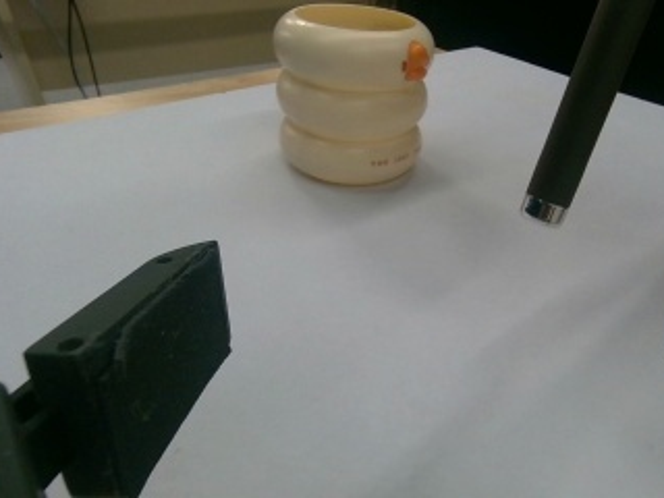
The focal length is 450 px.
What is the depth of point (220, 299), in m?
0.088
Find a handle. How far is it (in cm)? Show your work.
Position in the image: (582, 106)
Edges: (563, 96), (607, 115)
Apparent span = sqrt((607 - 563)^2 + (115 - 96)^2) = 48 px
Real span ≈ 1.8 cm
Distance = focal length * real span / apparent span = 450 * 1.8 / 48 = 16.9 cm
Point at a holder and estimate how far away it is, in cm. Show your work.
Position in the image: (351, 94)
Edges: (279, 95), (426, 95)
Apparent span = 426 - 279 = 147 px
Real span ≈ 9.6 cm
Distance = focal length * real span / apparent span = 450 * 9.6 / 147 = 29.4 cm
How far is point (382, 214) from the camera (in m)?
0.291
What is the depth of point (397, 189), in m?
0.317
